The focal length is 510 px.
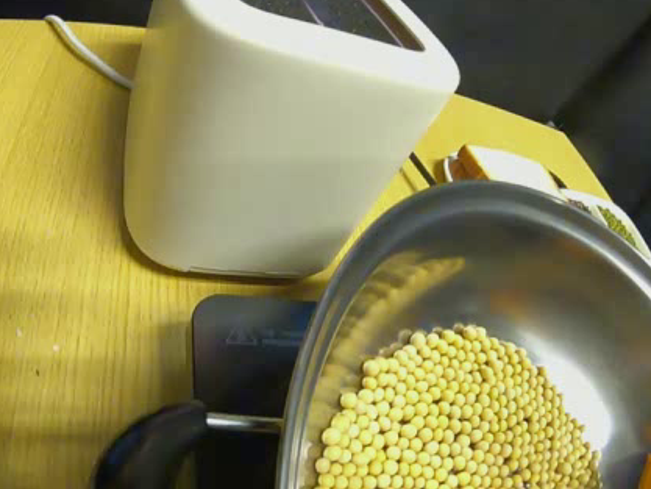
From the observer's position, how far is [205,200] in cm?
21.8

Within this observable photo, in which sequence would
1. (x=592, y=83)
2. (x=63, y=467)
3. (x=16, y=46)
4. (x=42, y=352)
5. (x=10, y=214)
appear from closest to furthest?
(x=63, y=467) → (x=42, y=352) → (x=10, y=214) → (x=16, y=46) → (x=592, y=83)

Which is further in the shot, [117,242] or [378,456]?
[117,242]

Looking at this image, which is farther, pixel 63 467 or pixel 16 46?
pixel 16 46

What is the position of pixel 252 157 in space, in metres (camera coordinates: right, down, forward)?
(-0.029, -0.040, 0.198)

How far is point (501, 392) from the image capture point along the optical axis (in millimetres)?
233

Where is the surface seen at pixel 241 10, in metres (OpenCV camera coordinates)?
(-0.024, -0.091, 0.152)

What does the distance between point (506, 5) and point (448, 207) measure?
0.64 m

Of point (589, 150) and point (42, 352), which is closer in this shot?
point (42, 352)

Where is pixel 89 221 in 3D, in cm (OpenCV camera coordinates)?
(-13.8, -1.8, 27.1)

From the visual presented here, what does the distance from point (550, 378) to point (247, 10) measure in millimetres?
251

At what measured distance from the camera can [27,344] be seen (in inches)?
8.19

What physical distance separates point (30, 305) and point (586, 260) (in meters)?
0.29

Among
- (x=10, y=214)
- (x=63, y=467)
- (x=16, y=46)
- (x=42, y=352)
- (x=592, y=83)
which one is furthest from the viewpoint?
(x=592, y=83)

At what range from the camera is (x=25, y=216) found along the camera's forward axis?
10.05 inches

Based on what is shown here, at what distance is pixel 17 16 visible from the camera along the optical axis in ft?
1.49

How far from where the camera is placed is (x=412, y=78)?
0.590 ft

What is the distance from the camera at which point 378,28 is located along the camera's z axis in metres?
0.22

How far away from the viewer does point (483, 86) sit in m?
0.79

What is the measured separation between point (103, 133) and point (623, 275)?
13.72 inches

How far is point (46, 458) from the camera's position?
17.7 cm

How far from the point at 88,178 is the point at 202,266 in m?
0.11

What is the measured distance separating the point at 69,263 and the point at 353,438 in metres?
0.18
